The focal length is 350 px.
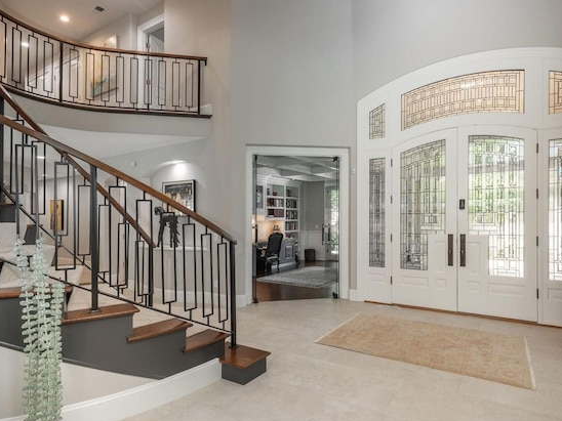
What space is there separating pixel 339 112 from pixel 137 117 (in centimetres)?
316

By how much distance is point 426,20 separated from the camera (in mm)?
5166

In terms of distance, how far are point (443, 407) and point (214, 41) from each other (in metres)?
5.78

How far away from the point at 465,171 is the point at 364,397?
361 cm

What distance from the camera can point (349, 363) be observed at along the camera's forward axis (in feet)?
10.6

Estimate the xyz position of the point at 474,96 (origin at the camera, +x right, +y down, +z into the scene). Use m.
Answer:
(2.71, -1.59, 4.83)

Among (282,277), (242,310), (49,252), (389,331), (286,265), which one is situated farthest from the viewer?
(286,265)

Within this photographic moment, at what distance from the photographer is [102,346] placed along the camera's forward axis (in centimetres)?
224

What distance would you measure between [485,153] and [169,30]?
18.8ft

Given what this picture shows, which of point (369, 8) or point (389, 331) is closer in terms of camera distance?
point (389, 331)

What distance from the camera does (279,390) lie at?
2.68 metres

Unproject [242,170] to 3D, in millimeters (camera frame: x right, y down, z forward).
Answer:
(-601, -625, 5496)

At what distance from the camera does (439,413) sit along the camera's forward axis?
2.37 metres

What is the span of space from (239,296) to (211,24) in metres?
4.45

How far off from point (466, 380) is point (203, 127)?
4.86 m

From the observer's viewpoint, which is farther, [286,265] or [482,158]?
[286,265]

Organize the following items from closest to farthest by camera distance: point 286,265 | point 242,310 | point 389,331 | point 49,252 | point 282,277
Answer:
1. point 49,252
2. point 389,331
3. point 242,310
4. point 282,277
5. point 286,265

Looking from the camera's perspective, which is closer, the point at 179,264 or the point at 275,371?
the point at 275,371

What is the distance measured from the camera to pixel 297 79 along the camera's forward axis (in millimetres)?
5659

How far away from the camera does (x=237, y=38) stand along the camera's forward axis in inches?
220

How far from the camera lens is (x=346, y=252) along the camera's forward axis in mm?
5709

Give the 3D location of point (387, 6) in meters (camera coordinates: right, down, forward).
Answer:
(1.67, -3.20, 5.51)

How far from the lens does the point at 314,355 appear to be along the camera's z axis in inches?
133
